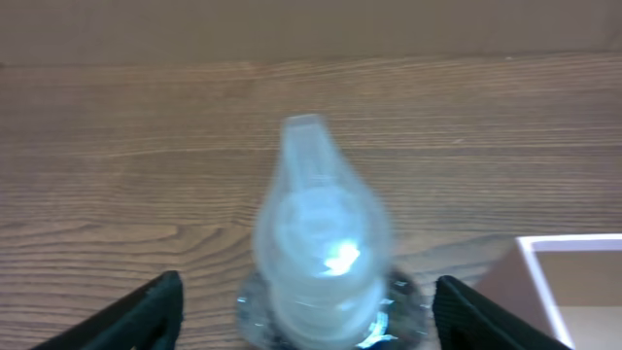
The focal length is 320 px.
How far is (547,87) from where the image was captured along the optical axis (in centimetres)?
35.0

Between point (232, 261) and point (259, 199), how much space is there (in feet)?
0.195

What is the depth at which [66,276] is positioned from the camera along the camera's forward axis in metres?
0.250

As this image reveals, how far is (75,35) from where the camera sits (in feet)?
1.290

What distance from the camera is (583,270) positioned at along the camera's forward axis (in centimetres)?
15.7

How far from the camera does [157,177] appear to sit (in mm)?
308

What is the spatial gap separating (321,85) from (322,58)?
49 mm

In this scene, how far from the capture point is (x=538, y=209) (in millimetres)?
258

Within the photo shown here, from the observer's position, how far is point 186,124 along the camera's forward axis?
0.354 meters

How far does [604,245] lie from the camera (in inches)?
5.44

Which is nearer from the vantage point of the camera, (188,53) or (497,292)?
(497,292)

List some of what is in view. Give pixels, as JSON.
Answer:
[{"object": "small clear bottle", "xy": [316, 238]}]

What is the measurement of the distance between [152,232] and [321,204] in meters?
0.241

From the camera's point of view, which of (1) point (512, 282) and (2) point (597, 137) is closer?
(1) point (512, 282)

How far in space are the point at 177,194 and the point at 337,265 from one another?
0.836 ft

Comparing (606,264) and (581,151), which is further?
(581,151)

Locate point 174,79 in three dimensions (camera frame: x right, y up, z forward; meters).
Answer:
(-0.180, 0.127, 0.411)

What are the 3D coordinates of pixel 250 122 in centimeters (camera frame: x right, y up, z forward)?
(-6.9, 6.0, 35.0)
